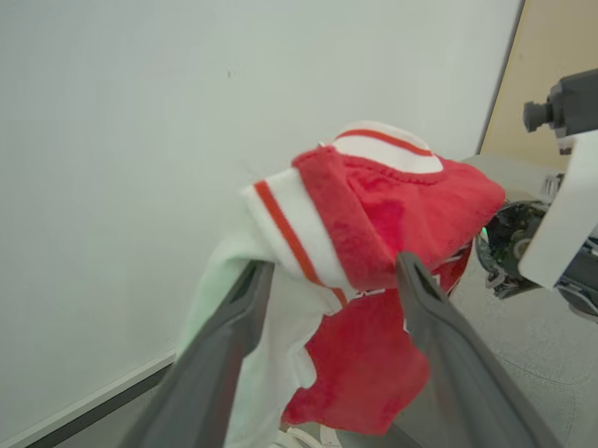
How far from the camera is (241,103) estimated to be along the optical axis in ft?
1.894

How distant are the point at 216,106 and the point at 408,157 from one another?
0.477 metres

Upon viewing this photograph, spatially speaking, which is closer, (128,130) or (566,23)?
(128,130)

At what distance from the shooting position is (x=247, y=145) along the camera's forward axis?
2.024ft

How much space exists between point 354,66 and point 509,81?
90.3 centimetres

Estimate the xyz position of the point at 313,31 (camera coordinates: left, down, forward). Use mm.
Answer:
(-31, -390, 622)

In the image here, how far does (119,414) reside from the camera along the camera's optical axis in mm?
616

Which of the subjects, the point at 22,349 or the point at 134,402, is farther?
the point at 134,402

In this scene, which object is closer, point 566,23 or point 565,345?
point 565,345

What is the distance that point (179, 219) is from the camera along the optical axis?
575 mm

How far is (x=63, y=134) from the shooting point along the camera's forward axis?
1.385ft

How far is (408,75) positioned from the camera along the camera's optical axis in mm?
887

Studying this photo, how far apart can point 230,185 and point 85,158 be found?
24.0 cm

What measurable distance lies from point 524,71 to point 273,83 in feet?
3.779

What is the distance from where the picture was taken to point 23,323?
0.461 meters

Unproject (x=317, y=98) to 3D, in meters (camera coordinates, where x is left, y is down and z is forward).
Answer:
(-0.043, -0.284, 0.692)

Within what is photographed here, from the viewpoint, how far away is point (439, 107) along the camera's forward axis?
107.3 cm

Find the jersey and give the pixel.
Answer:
[376,205]
